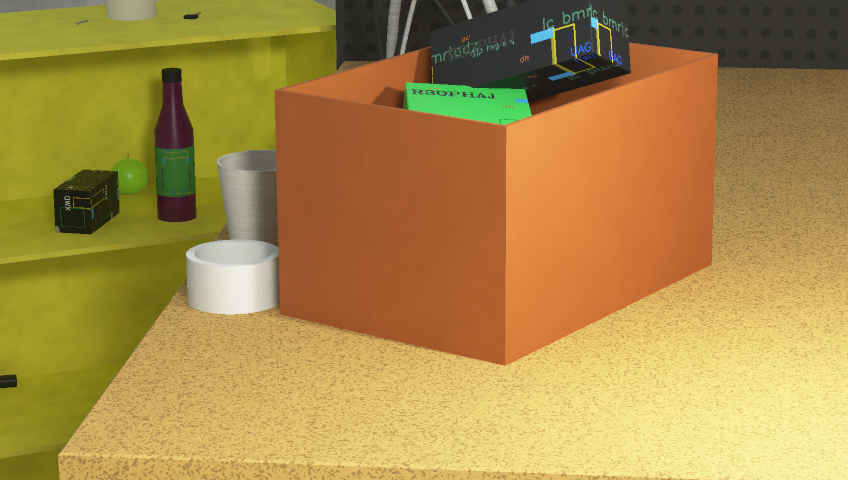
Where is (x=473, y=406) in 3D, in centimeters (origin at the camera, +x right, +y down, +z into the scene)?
(4.2, 14.2, 193.8)

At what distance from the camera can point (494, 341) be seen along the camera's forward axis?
2.04m

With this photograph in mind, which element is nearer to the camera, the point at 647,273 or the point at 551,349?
the point at 551,349

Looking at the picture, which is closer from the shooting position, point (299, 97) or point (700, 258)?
point (299, 97)

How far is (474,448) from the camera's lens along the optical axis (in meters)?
1.84

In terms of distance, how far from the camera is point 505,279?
6.610 ft

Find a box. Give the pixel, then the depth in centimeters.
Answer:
(535, 47), 219.8 centimeters

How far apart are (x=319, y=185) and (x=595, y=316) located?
29.0cm

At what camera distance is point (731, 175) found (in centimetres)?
268.0

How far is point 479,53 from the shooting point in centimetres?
223.7

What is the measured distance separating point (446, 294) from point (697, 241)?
35.5 cm

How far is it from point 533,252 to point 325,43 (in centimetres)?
157.1

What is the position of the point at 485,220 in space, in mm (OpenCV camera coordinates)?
(54, -17, 2013)

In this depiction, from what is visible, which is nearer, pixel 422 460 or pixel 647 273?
pixel 422 460

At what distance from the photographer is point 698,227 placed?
2.30 meters

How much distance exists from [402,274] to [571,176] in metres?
0.18

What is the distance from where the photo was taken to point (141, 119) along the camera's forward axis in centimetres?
366.1

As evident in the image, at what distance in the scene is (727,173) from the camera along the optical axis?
8.822ft
